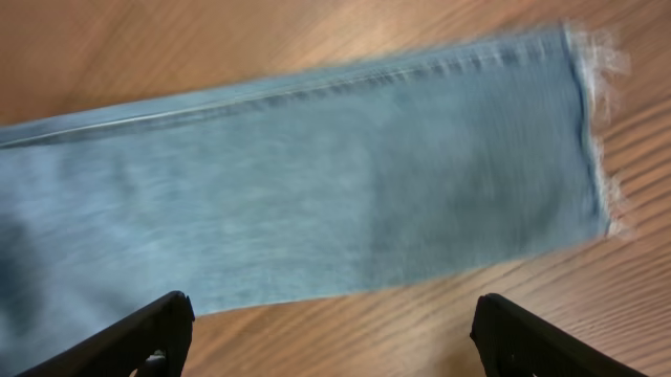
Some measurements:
How far must I translate sideways so my jaws align with the denim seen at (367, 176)? Give it in cm.
My estimate is 2.6 centimetres to the right.

I need the approach-axis distance from the fingertips to the denim. Give it in cm.
16.8 centimetres ahead.

